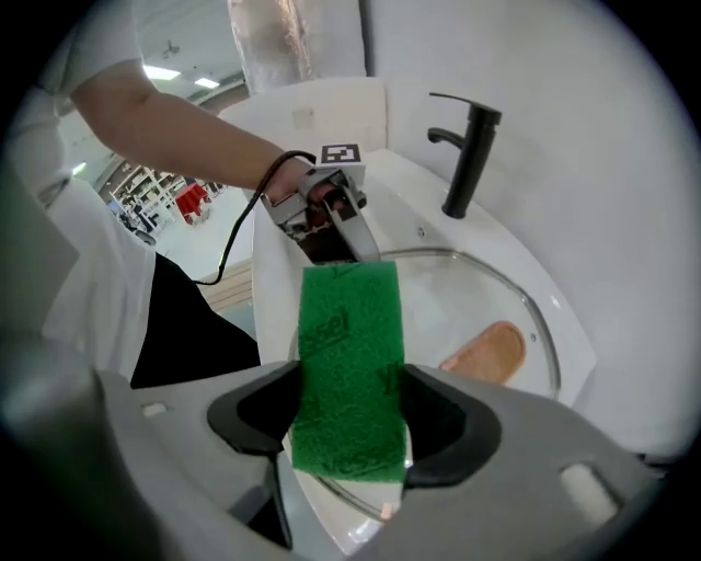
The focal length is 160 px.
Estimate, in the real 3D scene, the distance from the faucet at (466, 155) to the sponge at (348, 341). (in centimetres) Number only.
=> 28.3
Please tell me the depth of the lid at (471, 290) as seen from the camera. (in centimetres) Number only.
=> 19.5
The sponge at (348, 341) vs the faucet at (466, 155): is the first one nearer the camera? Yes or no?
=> Yes
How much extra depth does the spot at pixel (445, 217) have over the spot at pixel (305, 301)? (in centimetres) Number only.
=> 15.4
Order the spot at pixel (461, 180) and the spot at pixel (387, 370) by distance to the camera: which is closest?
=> spot at pixel (387, 370)
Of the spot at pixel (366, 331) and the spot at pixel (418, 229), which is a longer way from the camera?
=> spot at pixel (418, 229)
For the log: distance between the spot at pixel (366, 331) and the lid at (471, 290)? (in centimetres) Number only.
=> 17.9
